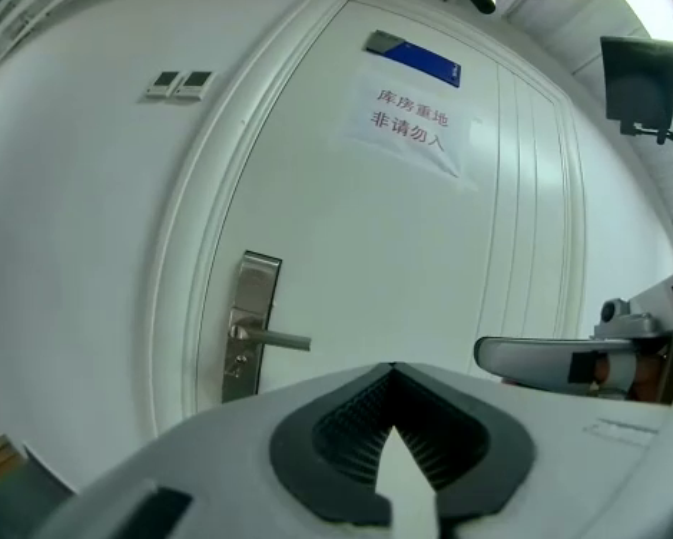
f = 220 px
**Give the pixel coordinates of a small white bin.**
I can't find the small white bin in this picture.

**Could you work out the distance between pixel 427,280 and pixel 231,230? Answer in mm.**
~397 mm.

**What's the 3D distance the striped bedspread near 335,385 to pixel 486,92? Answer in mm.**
There isn't a striped bedspread in this view.

